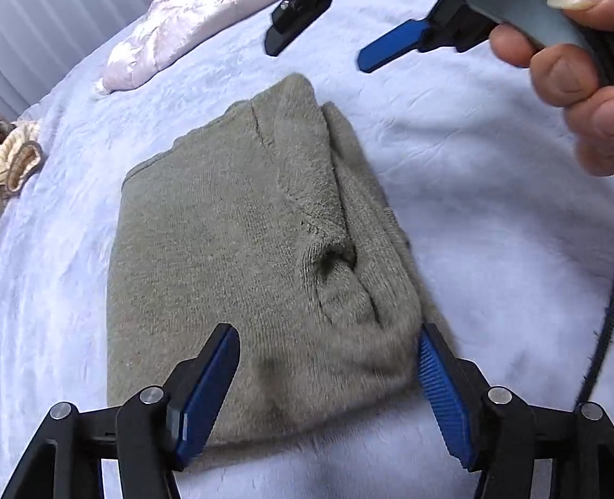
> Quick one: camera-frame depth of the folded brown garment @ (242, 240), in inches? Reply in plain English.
Looks like 7.7 inches.
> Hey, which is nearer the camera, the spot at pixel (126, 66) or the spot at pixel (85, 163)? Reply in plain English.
The closer one is the spot at pixel (85, 163).
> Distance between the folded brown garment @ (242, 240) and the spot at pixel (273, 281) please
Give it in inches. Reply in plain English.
I get 1.5 inches.
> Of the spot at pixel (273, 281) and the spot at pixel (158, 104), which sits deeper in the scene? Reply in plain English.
It would be the spot at pixel (158, 104).
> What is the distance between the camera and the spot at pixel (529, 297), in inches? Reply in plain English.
5.9 inches or so.
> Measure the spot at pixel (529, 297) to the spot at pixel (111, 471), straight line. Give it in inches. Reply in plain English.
Estimated: 12.3 inches.
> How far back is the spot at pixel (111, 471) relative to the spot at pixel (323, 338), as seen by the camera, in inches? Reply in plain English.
1.4 inches more distance.
